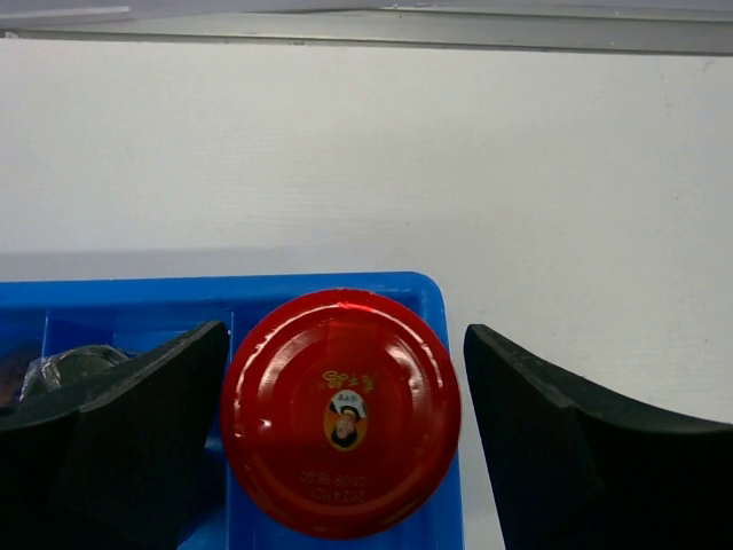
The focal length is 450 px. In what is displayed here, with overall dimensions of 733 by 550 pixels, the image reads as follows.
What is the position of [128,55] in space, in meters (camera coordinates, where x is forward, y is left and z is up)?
(0.302, 0.159, 0.155)

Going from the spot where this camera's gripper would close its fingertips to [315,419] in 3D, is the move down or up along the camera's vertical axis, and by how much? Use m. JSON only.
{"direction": "down", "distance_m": 0.019}

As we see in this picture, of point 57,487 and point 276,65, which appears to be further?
point 276,65

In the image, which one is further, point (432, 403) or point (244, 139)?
point (244, 139)

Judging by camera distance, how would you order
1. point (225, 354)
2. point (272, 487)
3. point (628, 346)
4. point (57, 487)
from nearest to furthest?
point (57, 487), point (272, 487), point (225, 354), point (628, 346)

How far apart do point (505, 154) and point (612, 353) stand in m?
0.140

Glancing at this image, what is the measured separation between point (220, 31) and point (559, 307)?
29.8 centimetres

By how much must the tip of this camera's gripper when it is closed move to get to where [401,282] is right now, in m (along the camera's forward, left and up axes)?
(0.034, -0.022, 0.017)

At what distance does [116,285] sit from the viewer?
0.586 feet

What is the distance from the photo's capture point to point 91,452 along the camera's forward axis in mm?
77

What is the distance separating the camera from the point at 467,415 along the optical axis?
0.252m

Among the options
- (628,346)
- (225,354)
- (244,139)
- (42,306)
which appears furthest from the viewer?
(244,139)

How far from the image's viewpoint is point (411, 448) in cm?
11.5

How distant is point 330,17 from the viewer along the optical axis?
1.072 feet

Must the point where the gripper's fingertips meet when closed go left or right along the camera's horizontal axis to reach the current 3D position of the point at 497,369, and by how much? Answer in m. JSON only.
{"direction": "right", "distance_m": 0.041}

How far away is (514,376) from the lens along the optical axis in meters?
0.103

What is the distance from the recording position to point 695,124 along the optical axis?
0.304m

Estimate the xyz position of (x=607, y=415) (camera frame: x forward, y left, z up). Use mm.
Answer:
(73, -40, -22)

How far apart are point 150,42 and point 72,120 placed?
0.076m

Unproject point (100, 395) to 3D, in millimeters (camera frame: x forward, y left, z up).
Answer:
(85, 50, -22)

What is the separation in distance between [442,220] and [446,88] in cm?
9.6

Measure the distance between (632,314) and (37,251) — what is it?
14.24 inches

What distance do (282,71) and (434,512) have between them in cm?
27.9

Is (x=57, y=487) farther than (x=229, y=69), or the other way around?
(x=229, y=69)

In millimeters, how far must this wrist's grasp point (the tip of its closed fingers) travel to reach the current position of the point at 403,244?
136

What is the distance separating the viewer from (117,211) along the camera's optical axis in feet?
0.899

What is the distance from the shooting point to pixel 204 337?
132 millimetres
